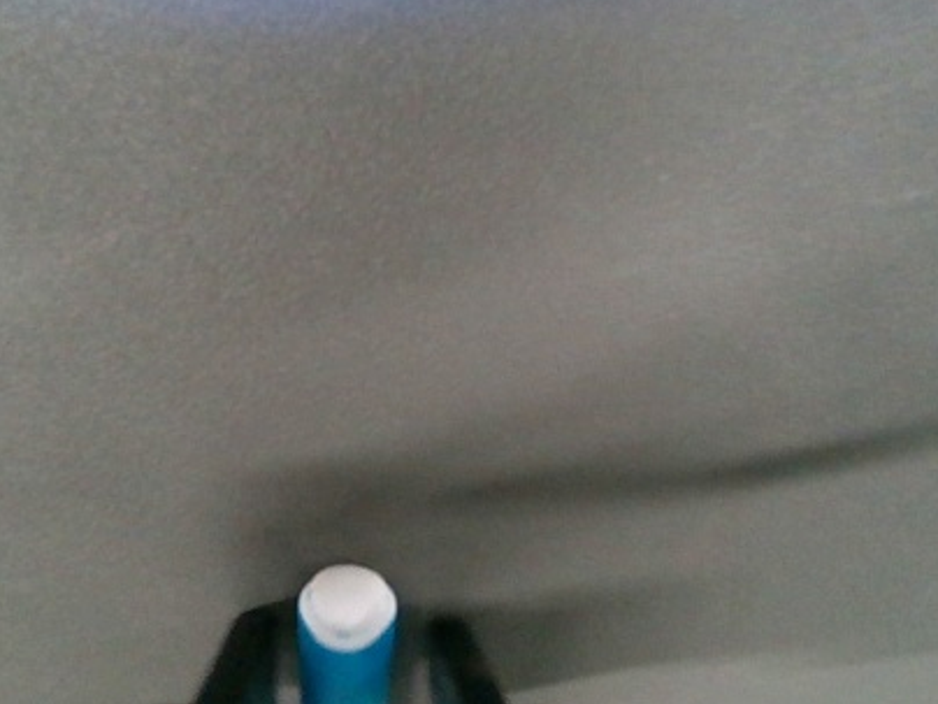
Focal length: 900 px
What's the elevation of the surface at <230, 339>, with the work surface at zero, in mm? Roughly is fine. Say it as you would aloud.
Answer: Zero millimetres
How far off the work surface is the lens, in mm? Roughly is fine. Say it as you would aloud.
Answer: One hundred millimetres
